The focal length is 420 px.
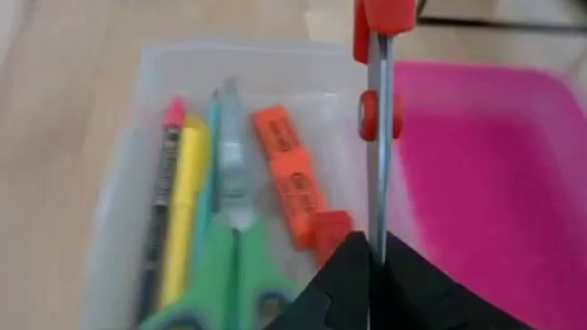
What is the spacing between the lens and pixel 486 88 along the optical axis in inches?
10.84

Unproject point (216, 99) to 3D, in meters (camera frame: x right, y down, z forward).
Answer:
(-0.046, -0.040, 0.257)

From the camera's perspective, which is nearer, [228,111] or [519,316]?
[519,316]

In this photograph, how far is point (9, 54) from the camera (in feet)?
0.89

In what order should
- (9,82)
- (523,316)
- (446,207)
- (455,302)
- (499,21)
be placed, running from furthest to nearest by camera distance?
(499,21) > (9,82) > (446,207) > (523,316) > (455,302)

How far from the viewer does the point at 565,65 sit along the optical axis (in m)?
0.34

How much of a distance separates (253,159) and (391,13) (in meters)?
0.17

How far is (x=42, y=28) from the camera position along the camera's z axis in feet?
0.95

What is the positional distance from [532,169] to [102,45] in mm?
297

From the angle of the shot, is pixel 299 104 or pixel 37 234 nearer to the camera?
pixel 37 234

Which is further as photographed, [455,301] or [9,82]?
[9,82]

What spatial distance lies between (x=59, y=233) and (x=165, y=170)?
5.6cm

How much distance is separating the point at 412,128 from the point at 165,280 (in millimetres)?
177

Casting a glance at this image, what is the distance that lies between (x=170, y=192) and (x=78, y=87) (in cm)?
10.3

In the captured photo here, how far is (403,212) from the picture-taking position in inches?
8.80

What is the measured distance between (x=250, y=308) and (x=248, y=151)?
0.318 ft

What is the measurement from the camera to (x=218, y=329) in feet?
0.54

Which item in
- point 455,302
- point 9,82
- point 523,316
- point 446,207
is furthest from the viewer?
point 9,82

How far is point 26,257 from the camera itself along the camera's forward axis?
0.20m

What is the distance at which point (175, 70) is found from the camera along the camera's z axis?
278 millimetres

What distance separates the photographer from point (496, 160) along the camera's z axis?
262mm

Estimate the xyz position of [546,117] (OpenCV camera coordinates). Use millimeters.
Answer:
(174, -33, 271)

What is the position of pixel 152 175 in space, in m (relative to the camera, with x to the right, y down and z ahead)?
(-0.075, 0.006, 0.229)
